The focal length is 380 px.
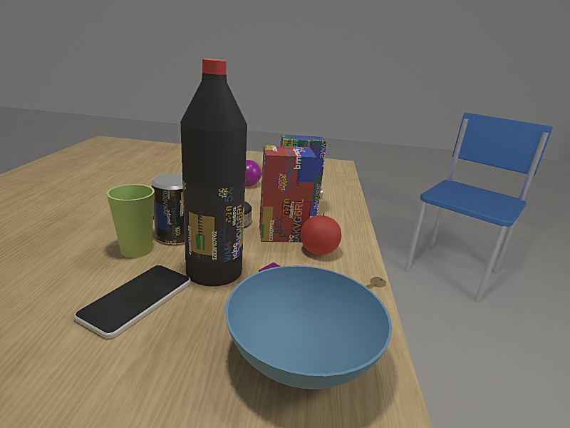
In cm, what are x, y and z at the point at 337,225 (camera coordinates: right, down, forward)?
(9.1, 2.0, 65.0)

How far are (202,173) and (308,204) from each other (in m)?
0.24

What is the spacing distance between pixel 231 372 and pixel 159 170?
28.43 inches

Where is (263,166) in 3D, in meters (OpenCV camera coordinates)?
(-0.037, -0.084, 0.665)

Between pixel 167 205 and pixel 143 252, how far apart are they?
85mm

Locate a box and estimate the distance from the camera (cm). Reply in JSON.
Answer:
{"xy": [286, 192], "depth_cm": 66.0}

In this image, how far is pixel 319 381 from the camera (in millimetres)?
352

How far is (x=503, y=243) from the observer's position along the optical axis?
6.914ft

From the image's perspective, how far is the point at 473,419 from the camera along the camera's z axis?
50.65 inches

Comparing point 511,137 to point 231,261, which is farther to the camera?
point 511,137

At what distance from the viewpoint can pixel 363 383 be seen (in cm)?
41.8

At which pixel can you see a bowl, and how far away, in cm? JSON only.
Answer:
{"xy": [308, 325], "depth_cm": 49.0}

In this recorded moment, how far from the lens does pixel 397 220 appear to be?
9.101ft

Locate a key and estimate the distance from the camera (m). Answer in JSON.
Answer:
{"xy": [376, 282], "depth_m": 0.595}

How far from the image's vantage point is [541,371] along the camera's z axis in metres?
1.51

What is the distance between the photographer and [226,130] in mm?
469

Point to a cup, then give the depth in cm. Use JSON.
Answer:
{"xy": [132, 217], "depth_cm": 57.8}

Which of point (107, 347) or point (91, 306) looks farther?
point (91, 306)

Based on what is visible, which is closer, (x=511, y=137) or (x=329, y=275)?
(x=329, y=275)

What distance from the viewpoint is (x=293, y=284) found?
1.686 ft

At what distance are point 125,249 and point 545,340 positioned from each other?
1.86 m
